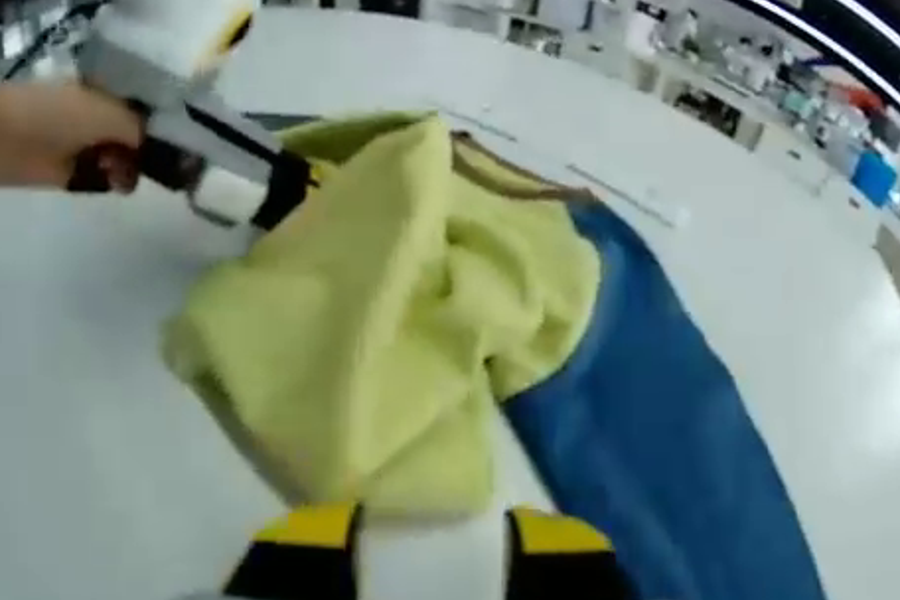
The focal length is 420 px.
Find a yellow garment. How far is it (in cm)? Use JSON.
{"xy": [413, 299], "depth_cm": 16.1}
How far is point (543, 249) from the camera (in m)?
0.23
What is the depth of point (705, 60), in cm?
353.1
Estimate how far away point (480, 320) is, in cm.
16.2
